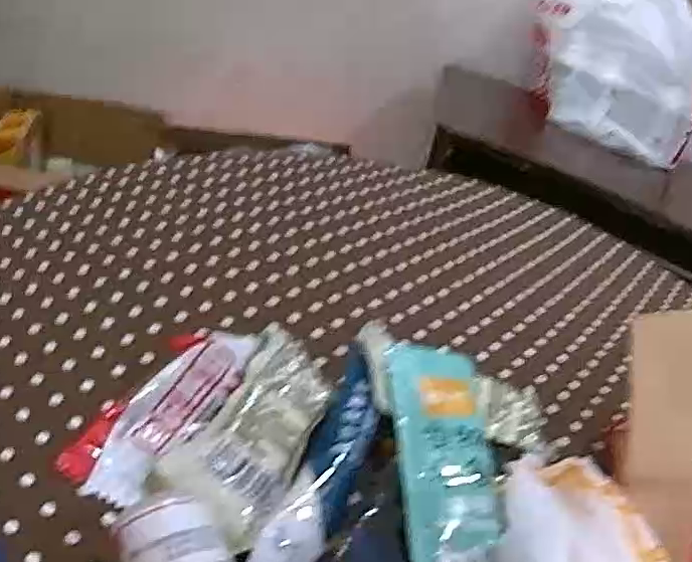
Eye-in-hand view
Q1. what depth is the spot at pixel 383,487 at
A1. Estimated at 16.1 cm.

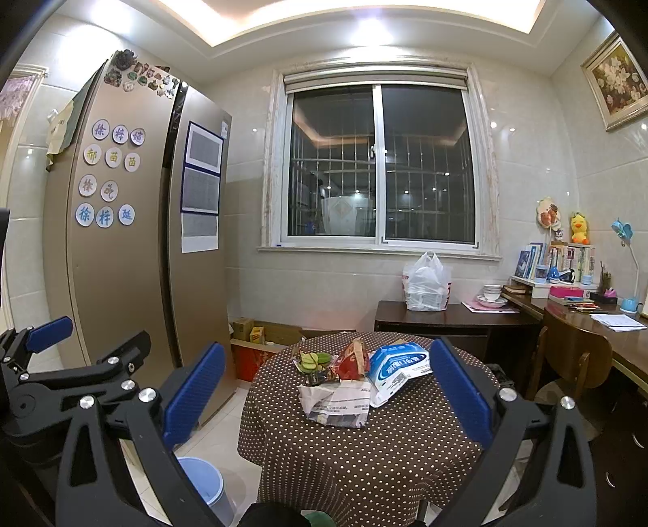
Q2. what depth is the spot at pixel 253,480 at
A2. Estimated at 74.7 cm.

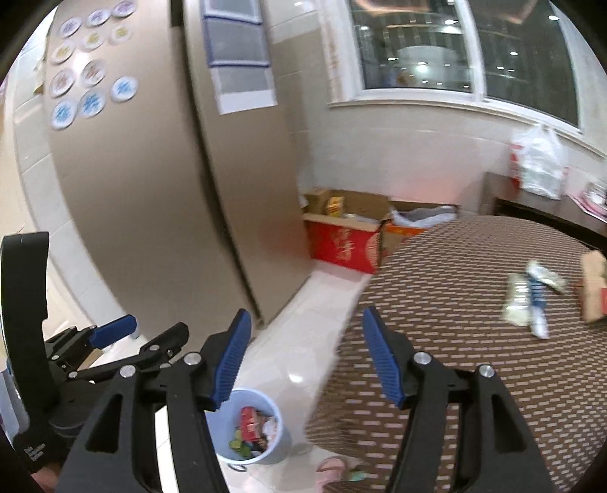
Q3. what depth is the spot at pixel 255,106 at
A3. Estimated at 72.8 cm.

